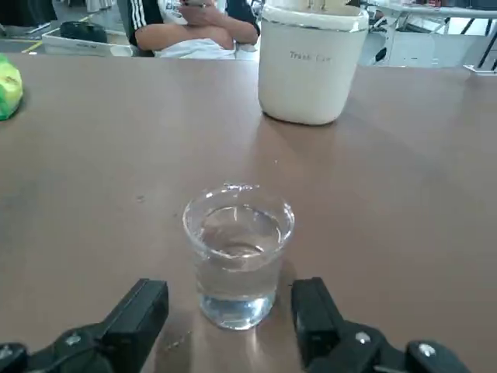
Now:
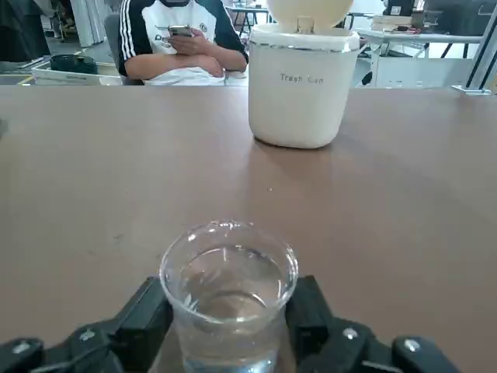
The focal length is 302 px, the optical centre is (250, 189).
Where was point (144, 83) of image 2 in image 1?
[154, 54]
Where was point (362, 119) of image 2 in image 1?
[368, 97]
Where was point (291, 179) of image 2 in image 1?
[296, 153]
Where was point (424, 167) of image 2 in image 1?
[423, 146]
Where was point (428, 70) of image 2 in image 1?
[444, 47]
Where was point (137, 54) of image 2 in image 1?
[148, 23]
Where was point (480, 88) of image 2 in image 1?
[492, 69]
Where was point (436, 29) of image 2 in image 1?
[459, 2]
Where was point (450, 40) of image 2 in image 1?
[471, 14]
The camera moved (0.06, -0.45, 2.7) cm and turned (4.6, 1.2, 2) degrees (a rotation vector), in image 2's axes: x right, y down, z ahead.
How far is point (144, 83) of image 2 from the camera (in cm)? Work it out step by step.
Match in image 1: (154, 54)
Lens distortion: small
With the camera's turn undone = (154, 54) rotated by (-4.6, -1.2, -2) degrees = (146, 85)
Shift in x = 146 - 144 = 2 px, too small to triangulate
Depth ≈ 117.1 cm
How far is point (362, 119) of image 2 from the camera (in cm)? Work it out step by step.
Match in image 1: (368, 97)
Lens distortion: small
With the camera's turn undone = (368, 97) rotated by (-4.6, -1.2, -2) degrees = (356, 120)
Shift in x = 356 - 362 = -6 px, too small to triangulate
Depth ≈ 50.9 cm
